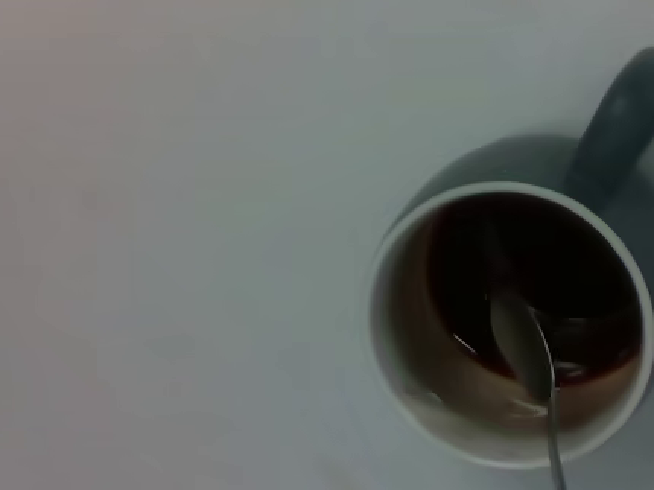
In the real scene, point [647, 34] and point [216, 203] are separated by 16.6cm, point to point.
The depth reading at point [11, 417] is 41.7cm.
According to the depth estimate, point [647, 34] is 29.1cm from the camera.
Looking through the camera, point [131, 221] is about 37.5cm away.
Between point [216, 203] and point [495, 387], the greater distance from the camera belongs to point [216, 203].
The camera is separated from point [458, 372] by 29.8cm.
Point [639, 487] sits 31.9cm from the camera.
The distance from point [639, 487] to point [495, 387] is 6.8cm.
